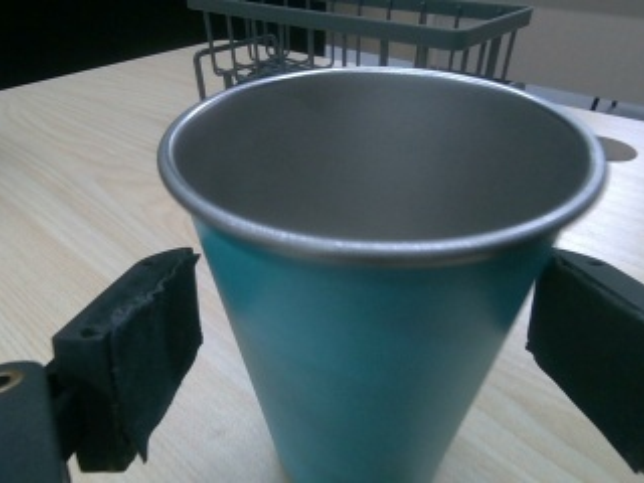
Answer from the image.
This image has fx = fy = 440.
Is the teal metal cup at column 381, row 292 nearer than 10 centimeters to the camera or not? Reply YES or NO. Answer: YES
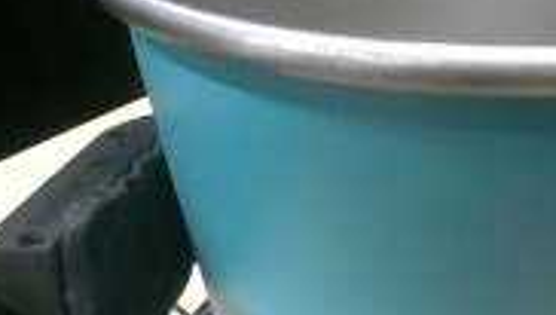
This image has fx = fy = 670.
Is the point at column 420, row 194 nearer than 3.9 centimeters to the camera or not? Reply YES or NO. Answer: NO
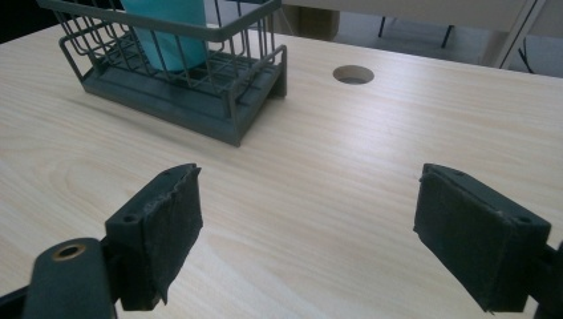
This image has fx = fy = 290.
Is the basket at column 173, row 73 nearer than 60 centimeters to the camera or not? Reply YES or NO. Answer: YES
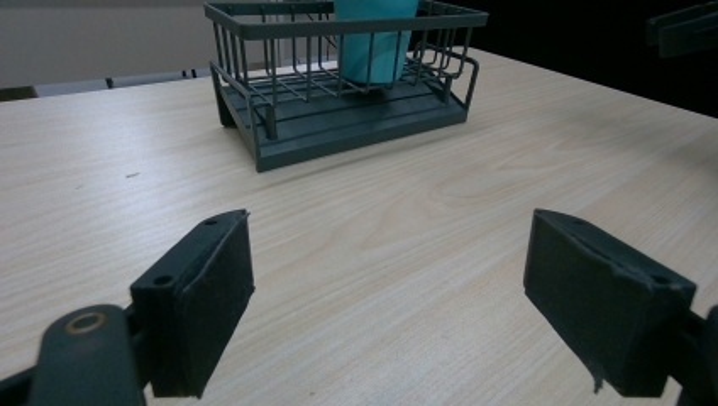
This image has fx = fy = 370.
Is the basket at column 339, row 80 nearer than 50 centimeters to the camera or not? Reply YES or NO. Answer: YES
